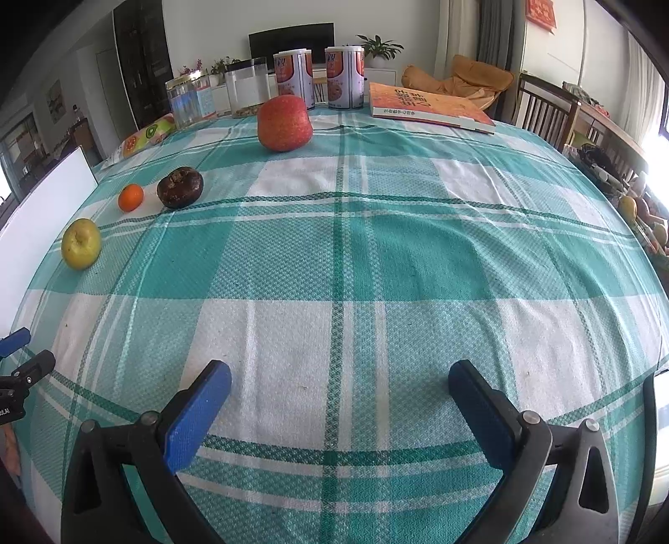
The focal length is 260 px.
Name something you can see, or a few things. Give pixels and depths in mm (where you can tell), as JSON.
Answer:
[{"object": "wooden chair", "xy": [548, 111]}, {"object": "orange book", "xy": [427, 109], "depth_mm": 306}]

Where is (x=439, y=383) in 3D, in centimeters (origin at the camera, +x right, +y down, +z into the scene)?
(4.6, 4.4, 10.6)

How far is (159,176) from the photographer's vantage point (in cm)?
25.9

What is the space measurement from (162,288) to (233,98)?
16.68 inches

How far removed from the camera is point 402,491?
7.9cm

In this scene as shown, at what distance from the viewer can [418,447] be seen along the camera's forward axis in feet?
0.295

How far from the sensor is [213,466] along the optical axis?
84 mm

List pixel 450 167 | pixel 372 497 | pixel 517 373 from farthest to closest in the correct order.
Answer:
pixel 450 167
pixel 517 373
pixel 372 497

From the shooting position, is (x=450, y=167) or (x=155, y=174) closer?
(x=450, y=167)

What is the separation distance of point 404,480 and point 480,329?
0.277ft

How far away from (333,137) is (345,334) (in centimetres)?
25.3

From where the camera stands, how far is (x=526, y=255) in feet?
0.499

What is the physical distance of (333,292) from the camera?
0.139 m

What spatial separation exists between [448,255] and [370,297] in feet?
0.199

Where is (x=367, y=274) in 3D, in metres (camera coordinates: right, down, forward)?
(0.016, -0.008, 0.146)

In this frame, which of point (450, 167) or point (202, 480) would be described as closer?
point (202, 480)

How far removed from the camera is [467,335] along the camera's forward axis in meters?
0.120

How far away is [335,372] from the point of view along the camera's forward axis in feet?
0.370
